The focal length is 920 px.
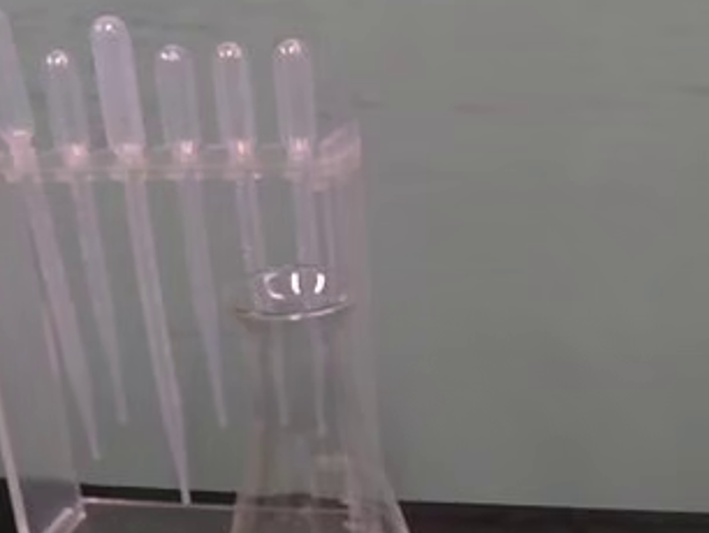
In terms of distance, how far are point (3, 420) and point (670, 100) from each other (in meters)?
0.443

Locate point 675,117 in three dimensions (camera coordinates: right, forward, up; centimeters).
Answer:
(21.1, 59.2, 9.8)

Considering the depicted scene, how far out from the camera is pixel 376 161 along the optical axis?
2.128 ft

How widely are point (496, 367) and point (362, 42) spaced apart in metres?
0.253

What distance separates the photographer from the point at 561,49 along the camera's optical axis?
596 millimetres

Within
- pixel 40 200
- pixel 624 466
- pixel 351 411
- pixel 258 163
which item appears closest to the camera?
pixel 351 411

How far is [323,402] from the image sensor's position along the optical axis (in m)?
0.290

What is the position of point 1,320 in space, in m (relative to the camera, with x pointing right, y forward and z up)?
(-0.145, 0.379, -0.023)

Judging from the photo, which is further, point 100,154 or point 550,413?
point 550,413

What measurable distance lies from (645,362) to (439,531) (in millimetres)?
293

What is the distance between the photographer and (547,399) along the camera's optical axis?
2.205 feet

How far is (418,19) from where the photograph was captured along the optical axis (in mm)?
613

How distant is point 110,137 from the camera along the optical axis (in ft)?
1.171

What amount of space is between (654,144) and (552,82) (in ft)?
0.261

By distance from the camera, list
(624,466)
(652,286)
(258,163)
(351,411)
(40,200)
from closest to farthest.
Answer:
(351,411), (258,163), (40,200), (652,286), (624,466)

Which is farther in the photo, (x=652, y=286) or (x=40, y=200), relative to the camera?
(x=652, y=286)

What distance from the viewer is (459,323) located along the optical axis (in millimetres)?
670

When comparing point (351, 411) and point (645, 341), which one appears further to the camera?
point (645, 341)

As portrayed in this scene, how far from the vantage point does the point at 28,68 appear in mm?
690

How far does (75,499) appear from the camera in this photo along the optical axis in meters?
0.435

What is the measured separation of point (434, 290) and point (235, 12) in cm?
24.2

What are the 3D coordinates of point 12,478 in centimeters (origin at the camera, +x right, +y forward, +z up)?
(-14.6, 39.3, -9.1)

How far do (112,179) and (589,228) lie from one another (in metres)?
0.364
